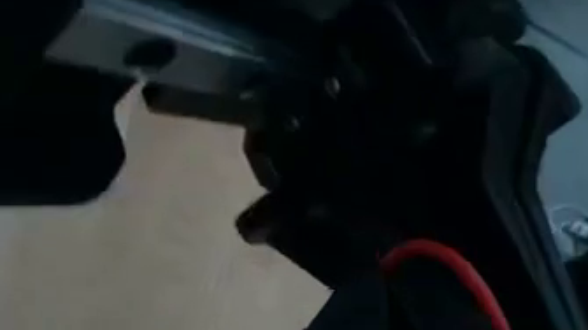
### For the surface at (430, 323) and the surface at (550, 167), whose distance to the camera is larger? Reply in plain English.
The surface at (550, 167) is further away.

### Check whether the distance from the camera to the surface at (97, 322) exceeds 70 cm.
no

### Give the range difference of the surface at (30, 220) relative to the surface at (436, 53). Round it. Reply in plain English.
by 25 cm

### Check: the surface at (11, 244) nearer than 20 cm to camera?
no

### For the log: distance between the surface at (23, 227) and the surface at (430, 323)? Round it. Reply in plain English.
They're about 33 cm apart.

